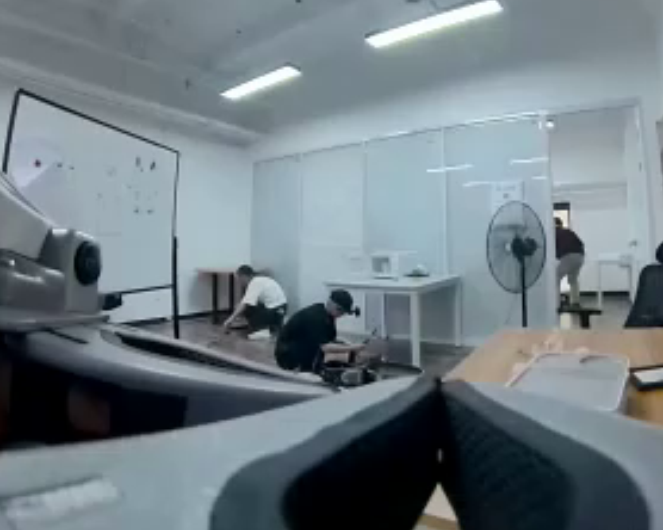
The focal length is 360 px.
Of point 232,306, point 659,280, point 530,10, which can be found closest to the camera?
point 659,280

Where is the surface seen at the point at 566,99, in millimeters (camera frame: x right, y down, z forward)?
(2075, -1481, 2545)

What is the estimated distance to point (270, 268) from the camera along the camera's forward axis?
210.93 inches

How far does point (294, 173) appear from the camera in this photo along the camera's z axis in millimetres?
4984

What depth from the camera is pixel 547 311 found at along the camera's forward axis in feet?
9.129

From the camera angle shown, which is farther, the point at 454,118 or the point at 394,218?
the point at 394,218

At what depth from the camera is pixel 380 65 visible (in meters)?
3.738

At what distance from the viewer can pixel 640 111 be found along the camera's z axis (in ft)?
6.923

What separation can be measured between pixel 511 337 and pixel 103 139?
2.222 metres

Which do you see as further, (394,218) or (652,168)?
(394,218)

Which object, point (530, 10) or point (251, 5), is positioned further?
point (251, 5)

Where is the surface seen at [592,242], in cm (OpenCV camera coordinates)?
(317.6, -18.8, 367.0)

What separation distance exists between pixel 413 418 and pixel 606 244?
477.2cm

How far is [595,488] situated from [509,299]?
333.3cm

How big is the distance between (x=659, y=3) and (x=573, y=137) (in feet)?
6.123

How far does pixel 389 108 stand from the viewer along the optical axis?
152.67 inches

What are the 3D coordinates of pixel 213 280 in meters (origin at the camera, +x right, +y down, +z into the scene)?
(-1.723, 0.244, 5.426)

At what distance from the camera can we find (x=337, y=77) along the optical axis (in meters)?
4.181

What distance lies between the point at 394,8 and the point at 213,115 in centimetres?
313.7

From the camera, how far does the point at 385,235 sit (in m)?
3.939

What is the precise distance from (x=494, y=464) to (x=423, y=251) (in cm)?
364.6

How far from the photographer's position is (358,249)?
4.199 m

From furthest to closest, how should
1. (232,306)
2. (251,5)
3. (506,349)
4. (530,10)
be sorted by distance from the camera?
1. (232,306)
2. (251,5)
3. (530,10)
4. (506,349)
